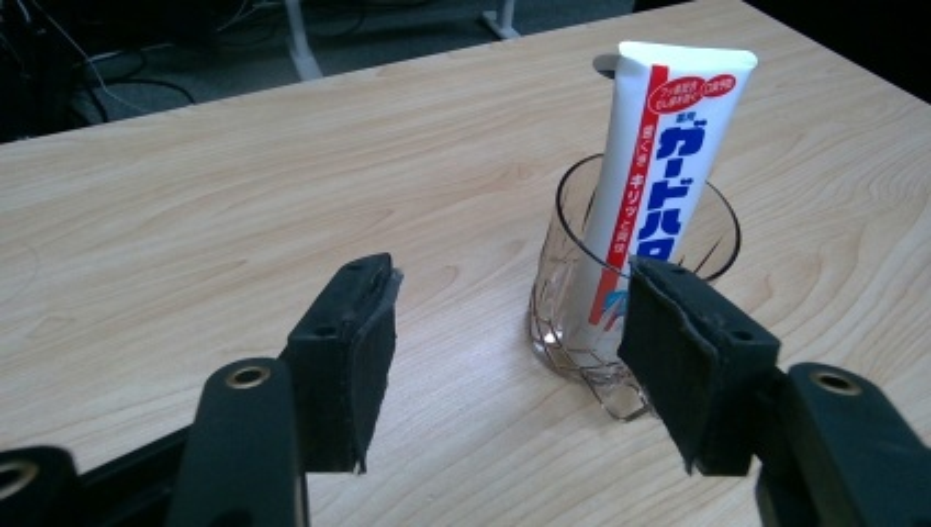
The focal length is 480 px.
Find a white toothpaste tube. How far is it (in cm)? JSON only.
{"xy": [679, 84], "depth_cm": 17.8}
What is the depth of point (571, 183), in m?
0.22
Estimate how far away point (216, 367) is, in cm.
25.0
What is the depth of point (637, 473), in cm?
23.3
